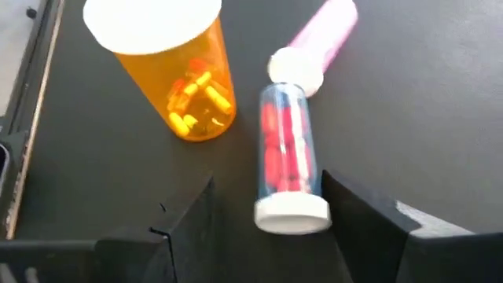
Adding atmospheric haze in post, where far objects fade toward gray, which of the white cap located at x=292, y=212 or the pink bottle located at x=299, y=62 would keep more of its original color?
The white cap
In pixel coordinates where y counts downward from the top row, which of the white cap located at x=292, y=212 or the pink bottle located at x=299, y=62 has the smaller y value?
The pink bottle
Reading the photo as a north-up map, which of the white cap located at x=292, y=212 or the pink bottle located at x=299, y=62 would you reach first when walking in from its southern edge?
The white cap
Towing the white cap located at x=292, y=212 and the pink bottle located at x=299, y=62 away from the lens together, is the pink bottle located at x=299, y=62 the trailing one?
No
